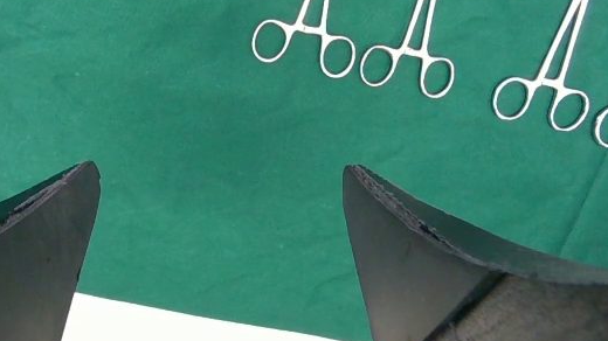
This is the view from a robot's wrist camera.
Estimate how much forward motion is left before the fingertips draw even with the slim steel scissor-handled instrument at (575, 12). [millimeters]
173
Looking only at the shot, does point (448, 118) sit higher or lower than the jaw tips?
higher
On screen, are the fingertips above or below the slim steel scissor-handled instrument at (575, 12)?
below
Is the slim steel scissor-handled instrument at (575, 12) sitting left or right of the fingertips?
right
